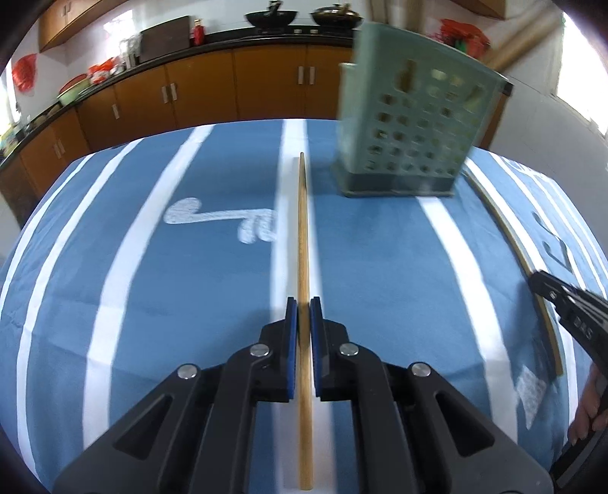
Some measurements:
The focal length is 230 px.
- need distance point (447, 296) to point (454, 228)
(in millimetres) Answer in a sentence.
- It's about 74 mm.
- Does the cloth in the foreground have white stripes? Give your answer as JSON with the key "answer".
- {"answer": "yes"}
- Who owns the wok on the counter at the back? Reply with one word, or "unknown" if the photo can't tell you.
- Unknown
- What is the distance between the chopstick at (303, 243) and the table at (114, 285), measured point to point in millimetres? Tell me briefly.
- Roughly 145 mm in a straight line.
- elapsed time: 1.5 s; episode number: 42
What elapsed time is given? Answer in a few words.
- 1.5 seconds
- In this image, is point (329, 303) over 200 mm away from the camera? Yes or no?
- no
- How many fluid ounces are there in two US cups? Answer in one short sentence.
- Two US cups hold 16 US fluid ounces.
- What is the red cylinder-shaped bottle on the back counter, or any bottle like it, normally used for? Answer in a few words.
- Holding liquids
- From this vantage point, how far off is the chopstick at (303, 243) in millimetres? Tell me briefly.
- Estimated at 154 mm.
